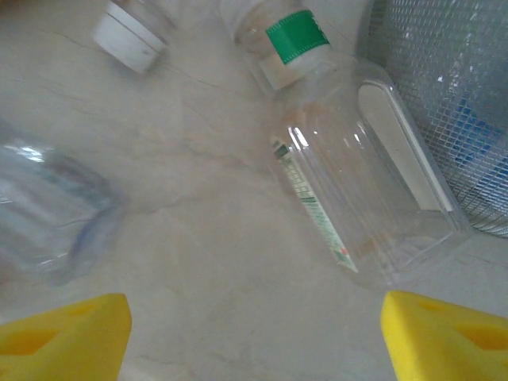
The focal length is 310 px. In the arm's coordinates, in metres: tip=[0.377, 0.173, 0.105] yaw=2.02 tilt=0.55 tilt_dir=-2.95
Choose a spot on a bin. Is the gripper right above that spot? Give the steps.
Bin: at (460, 95)
Where the gripper would land: (230, 262)
Error right in the image ≈ 0.093 m
Error up in the image ≈ 0.077 m
Image right, in the arm's axes = (cos(yaw), sin(yaw)) = (cos(2.02), sin(2.02)) = (-0.434, 0.901)
Image up, in the arm's axes = (-sin(yaw), cos(yaw)) = (-0.901, -0.434)
Move = error right × image right + error up × image up = 0.093 × (-0.434, 0.901) + 0.077 × (-0.901, -0.434) = (-0.110, 0.050) m
Target = tip + move = (0.377, 0.173) + (-0.110, 0.050) = (0.267, 0.223) m
Length of the move = √((-0.110)² + 0.050²) = 0.121 m
Lined up (within 0.02 m)? 0.121 ≥ 0.02, so no
